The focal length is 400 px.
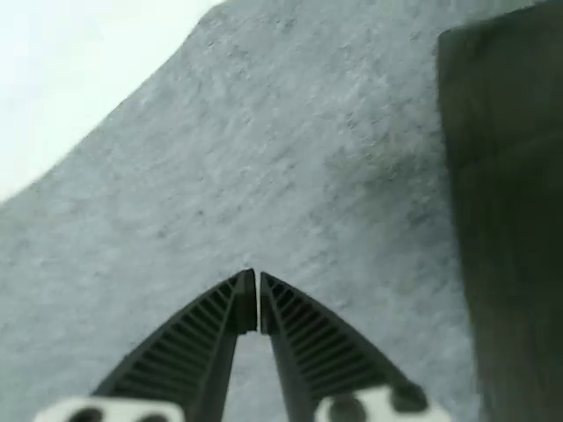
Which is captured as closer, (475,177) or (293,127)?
(475,177)

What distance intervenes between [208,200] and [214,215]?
1.2 centimetres

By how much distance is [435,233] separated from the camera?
0.615 feet

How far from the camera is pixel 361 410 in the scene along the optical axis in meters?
0.073

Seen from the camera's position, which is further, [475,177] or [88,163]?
[88,163]

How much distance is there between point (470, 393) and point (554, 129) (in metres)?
0.118

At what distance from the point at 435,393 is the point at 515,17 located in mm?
175

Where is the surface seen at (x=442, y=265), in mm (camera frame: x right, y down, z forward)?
(75, 25, 184)

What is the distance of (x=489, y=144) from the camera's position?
18.1 centimetres

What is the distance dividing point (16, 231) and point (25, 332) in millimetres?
96

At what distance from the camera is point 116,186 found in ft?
1.022

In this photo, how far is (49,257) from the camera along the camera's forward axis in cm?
34.2

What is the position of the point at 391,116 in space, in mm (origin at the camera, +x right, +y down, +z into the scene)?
(57, -50, 206)

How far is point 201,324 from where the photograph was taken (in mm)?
103

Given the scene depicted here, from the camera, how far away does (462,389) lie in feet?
0.565

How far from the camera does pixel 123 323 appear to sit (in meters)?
0.284

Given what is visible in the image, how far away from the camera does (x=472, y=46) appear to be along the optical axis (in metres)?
0.190

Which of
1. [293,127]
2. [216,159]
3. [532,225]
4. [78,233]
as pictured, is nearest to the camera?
[532,225]

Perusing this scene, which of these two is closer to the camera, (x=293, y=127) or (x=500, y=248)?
(x=500, y=248)

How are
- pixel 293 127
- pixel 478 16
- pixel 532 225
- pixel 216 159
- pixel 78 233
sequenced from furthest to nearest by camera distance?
pixel 78 233 → pixel 216 159 → pixel 293 127 → pixel 478 16 → pixel 532 225

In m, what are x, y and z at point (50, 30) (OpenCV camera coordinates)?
(-0.152, -0.120, 0.263)

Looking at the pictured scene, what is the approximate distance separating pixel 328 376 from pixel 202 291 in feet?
0.584

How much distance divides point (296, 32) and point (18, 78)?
203mm
